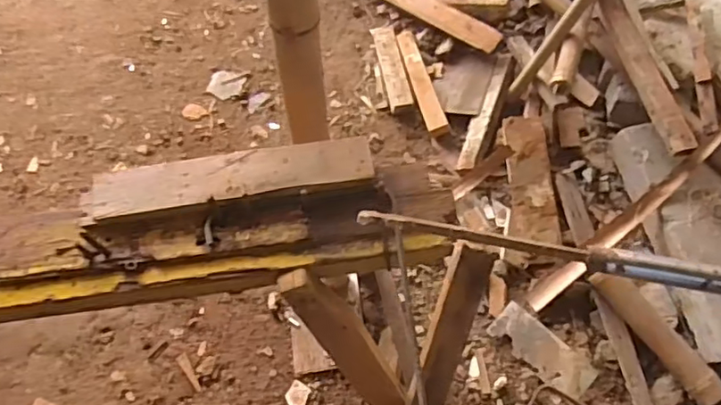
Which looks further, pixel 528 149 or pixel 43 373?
pixel 528 149

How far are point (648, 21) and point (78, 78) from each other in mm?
1647

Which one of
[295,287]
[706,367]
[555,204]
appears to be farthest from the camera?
[555,204]

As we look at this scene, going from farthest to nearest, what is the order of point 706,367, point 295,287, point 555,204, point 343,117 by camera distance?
point 343,117
point 555,204
point 706,367
point 295,287

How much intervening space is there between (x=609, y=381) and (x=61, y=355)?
124.9 centimetres

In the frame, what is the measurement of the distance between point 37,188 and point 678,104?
5.363 ft

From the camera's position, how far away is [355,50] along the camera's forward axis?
1824mm

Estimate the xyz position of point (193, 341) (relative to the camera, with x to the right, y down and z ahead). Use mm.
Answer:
(-393, 326, 1425)

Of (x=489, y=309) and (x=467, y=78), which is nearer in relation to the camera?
(x=489, y=309)

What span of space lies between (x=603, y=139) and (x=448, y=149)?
41.3 centimetres

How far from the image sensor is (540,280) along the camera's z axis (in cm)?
145.2

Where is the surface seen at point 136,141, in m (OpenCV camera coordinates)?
(-0.637, -0.174, 1.721)

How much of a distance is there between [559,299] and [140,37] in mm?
1455

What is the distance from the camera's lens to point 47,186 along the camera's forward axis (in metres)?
1.628

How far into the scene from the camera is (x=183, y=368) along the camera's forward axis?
4.566ft

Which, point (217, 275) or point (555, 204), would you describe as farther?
point (555, 204)

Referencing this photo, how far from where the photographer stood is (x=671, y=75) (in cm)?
147.1

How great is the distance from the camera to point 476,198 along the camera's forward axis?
1555 millimetres

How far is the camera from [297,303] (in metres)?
0.682

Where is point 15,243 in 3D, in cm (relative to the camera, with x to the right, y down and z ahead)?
(-38.8, 4.7, 68.2)

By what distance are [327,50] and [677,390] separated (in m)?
1.282

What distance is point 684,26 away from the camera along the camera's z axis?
5.080ft

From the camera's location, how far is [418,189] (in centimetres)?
70.1
